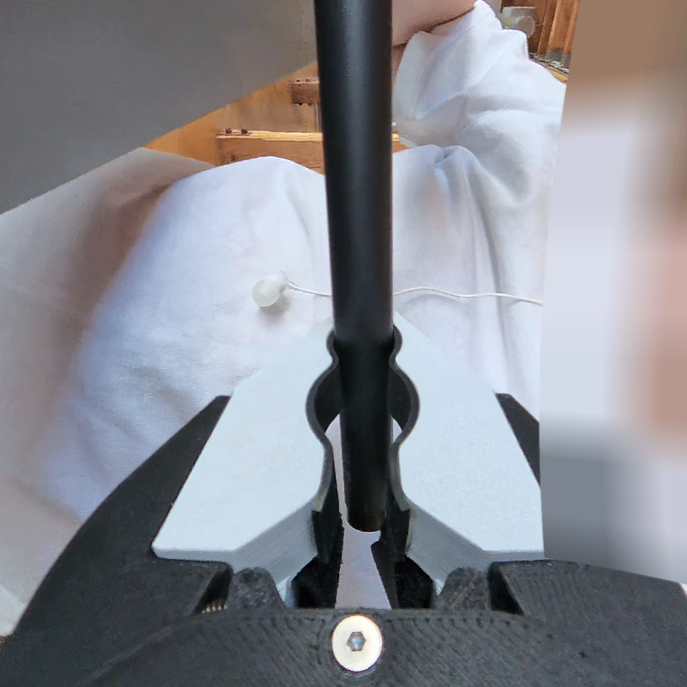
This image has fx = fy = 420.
### The surface at (532, 102) is further than the surface at (44, 288) by how much?
~9.6 centimeters

### Which is closest to the camera between the surface at (483, 12) and the surface at (160, 306)?
The surface at (160, 306)

### How far is the surface at (477, 554) located from the surface at (149, 52)?
~22.1 centimeters

### How much distance lies between the surface at (160, 306) and the surface at (481, 208), point to point?
~20.3 centimeters

### What is the depth value of the surface at (477, 554)?
~6.2 centimeters

### How far away from the viewer does the surface at (149, 52) sit?
~18.4 centimeters

### How far do you reckon the surface at (44, 288) is from the surface at (483, 12)?
~29.4 centimeters

